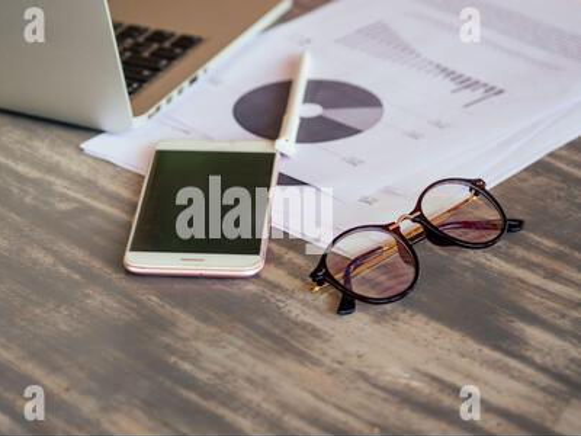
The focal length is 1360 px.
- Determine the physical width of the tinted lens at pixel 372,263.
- Probably around 0.045 metres.
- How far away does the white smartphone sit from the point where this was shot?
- I'd estimate 0.936 metres.
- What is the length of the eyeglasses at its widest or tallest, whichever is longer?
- 0.138 metres end to end.
